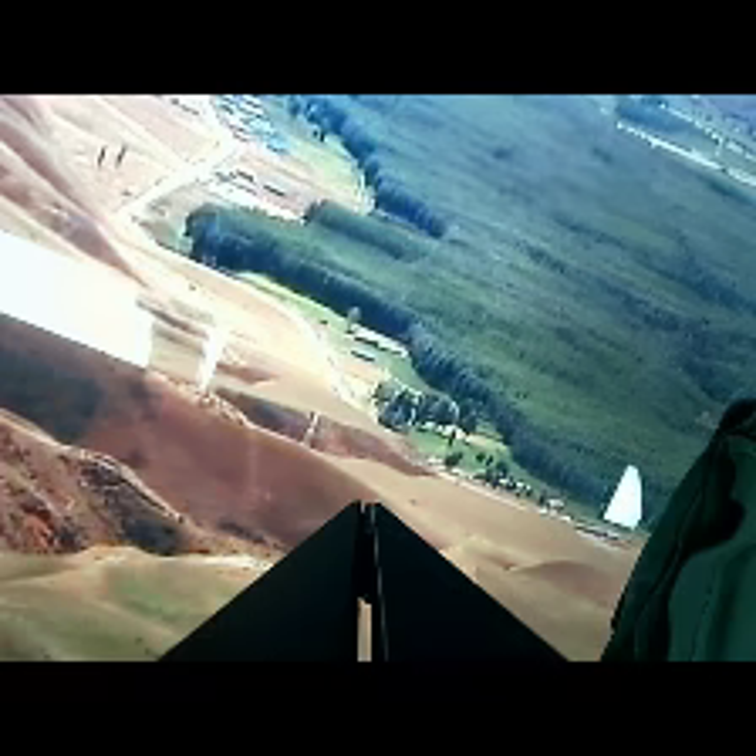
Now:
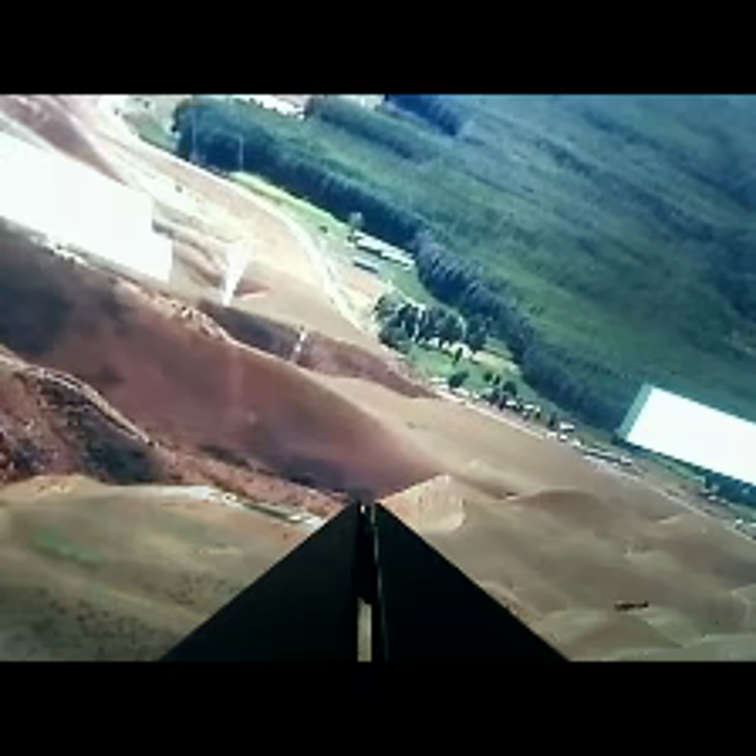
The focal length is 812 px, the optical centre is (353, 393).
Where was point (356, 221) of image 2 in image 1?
[353, 315]
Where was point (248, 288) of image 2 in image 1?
[259, 376]
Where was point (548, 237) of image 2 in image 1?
[529, 328]
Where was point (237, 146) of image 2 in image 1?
[245, 249]
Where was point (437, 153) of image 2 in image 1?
[425, 254]
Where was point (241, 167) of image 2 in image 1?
[248, 267]
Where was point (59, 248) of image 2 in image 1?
[81, 342]
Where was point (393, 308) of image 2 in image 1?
[391, 394]
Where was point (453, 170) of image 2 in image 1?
[441, 269]
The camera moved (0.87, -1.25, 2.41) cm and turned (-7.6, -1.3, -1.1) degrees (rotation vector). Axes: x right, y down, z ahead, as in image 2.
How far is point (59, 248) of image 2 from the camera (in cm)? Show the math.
In image 1: (81, 342)
Lens distortion: small
With the camera's turn undone = (81, 342) rotated by (7.6, 1.3, 1.1) degrees = (99, 228)
Shift in x = 99 - 59 = 40 px
Pixels from centre = 99 - 353 = -254 px
Depth = (focal length * move right - pixels from centre * move ahead) / shift = (812 * 0.87 - (-254) * 2.41) / 40 = (706.44 - (-612.14)) / 40 = 1318.58 / 40 = 33.0 cm
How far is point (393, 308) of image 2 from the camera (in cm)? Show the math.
In image 1: (391, 394)
Lens distortion: small
With the camera's turn undone = (391, 394) rotated by (7.6, 1.3, 1.1) degrees = (411, 287)
Shift in y = 287 - 308 = -21 px
Pixels from centre = 287 - 393 = -106 px
Depth = (focal length * move down - pixels from centre * move ahead) / shift = (812 * (-1.25) - (-106) * 2.41) / (-21) = (-1015 - (-255.46)) / (-21) = -759.54 / (-21) = 36.2 cm
